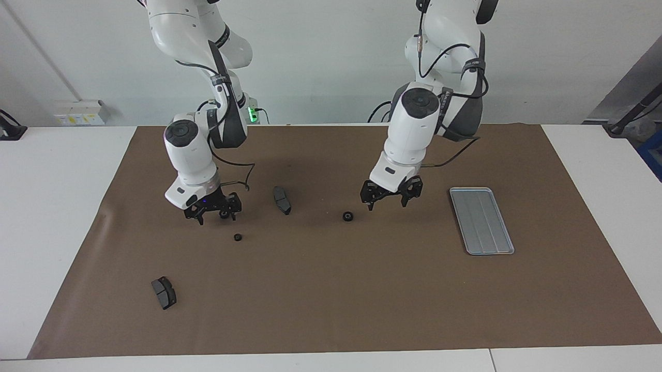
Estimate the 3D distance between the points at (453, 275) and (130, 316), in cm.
87.3
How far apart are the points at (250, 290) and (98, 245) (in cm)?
48.0
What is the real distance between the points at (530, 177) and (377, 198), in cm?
67.6
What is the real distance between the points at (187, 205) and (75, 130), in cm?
81.1
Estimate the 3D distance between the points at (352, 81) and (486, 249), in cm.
124.3
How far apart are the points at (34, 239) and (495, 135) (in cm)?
157.6
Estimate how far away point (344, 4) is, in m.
1.486
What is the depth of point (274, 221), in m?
0.991
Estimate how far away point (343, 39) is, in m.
1.623
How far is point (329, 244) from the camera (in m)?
0.947
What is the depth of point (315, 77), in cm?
180.5
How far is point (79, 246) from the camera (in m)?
0.927
